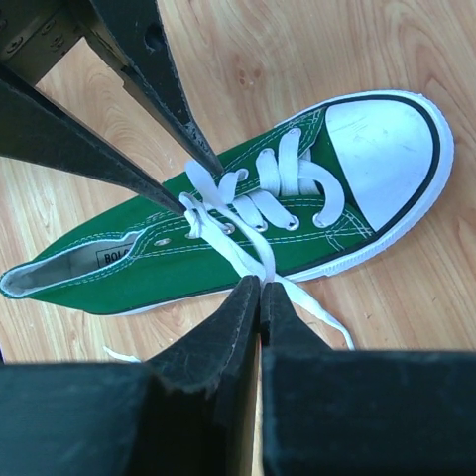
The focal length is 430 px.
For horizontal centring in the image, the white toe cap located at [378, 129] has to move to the left.
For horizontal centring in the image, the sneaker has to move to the left.
